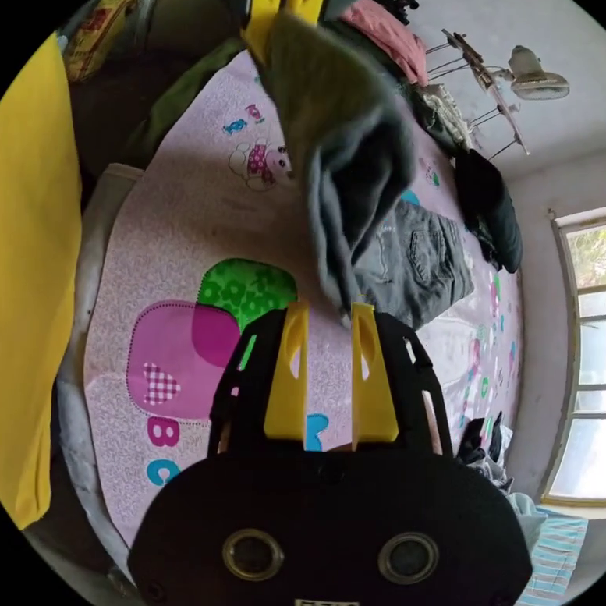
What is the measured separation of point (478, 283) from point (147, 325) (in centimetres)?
99.6

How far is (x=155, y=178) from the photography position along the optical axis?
0.224 meters

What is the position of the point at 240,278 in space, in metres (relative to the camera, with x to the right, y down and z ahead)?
(-0.080, -0.032, 0.272)

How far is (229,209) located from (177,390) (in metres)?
0.234

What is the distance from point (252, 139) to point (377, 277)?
31.5cm

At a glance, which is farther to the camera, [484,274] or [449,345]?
[484,274]

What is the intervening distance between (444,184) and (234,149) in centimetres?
74.1

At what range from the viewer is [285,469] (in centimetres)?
4.5

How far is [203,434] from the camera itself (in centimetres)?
23.0

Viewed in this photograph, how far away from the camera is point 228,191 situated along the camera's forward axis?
0.893 feet

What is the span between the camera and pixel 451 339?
526 mm

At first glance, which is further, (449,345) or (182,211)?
(449,345)

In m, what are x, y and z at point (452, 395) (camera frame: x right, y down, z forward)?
(0.448, 0.286, 0.526)

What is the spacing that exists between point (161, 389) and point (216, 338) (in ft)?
0.298

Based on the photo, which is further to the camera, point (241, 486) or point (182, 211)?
point (182, 211)

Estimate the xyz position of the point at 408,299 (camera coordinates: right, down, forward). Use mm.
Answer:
(212, -8, 406)

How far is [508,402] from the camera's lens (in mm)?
933

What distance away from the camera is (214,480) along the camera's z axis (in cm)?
4.2

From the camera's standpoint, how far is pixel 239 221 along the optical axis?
0.277 meters

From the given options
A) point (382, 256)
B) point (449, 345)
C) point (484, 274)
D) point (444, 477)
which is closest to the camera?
point (444, 477)

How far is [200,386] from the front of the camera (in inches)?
9.13

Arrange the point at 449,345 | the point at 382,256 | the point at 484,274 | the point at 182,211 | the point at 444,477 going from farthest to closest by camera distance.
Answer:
1. the point at 484,274
2. the point at 449,345
3. the point at 382,256
4. the point at 182,211
5. the point at 444,477

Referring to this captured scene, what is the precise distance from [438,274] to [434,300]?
78mm
